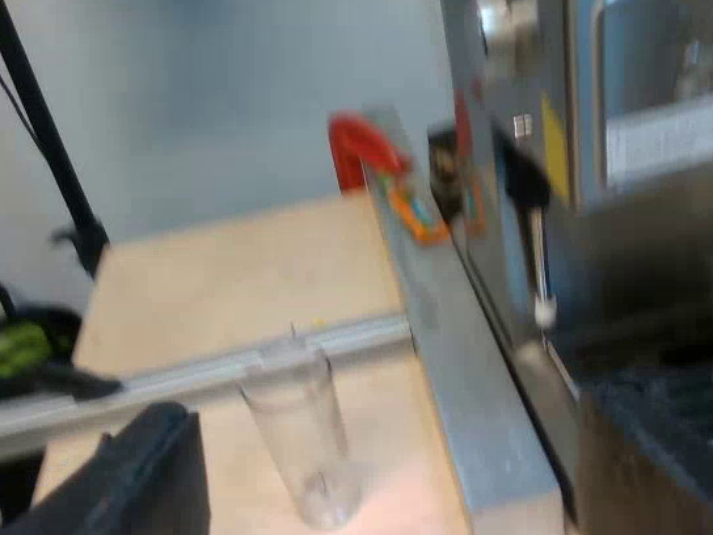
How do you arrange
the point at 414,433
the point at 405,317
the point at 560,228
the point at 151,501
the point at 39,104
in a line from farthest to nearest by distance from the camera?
1. the point at 39,104
2. the point at 405,317
3. the point at 414,433
4. the point at 560,228
5. the point at 151,501

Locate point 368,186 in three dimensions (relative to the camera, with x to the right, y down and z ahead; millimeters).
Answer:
(12, -80, 788)

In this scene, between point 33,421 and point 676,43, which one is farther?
point 33,421

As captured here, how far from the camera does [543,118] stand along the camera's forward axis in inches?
13.33

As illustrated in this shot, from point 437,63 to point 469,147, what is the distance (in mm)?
799

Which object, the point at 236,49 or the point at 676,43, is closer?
the point at 676,43

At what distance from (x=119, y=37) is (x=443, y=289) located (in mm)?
845

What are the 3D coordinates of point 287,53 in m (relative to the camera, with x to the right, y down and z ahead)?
(-0.107, -0.334, 1.248)

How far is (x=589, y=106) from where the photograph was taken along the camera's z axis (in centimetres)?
30.1

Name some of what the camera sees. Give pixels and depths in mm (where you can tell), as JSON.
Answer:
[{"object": "glass", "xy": [296, 441]}, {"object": "coffee machine", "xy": [625, 203]}, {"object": "metal rail", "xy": [177, 380], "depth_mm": 586}, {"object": "table", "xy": [205, 295], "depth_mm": 723}]

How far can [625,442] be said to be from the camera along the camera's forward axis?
10.0cm

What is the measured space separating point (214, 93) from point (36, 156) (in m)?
0.32

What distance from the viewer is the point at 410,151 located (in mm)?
762

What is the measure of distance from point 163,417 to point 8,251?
144.7 cm

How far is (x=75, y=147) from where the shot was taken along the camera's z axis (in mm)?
1308

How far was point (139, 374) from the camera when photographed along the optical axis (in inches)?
23.68

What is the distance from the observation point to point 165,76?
1.25 meters

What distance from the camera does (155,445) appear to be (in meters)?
0.10
